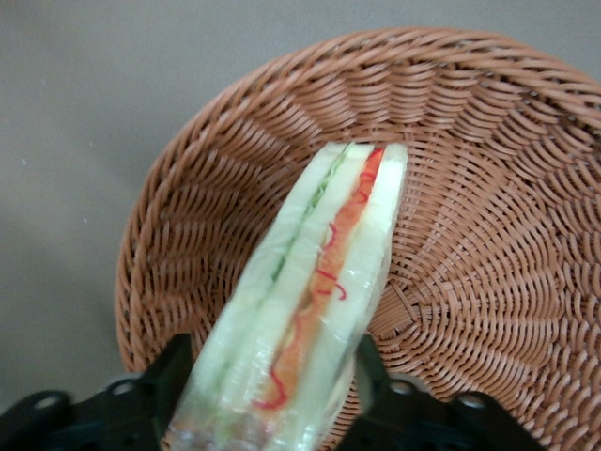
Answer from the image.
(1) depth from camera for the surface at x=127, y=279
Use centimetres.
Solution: 19.3
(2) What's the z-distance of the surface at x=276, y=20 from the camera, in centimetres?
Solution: 21.0
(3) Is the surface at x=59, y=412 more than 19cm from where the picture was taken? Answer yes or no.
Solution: No.
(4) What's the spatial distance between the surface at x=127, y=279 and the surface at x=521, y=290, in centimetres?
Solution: 22.5
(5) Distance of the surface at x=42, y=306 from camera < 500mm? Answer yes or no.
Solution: Yes.
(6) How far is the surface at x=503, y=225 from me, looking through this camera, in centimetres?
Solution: 20.8
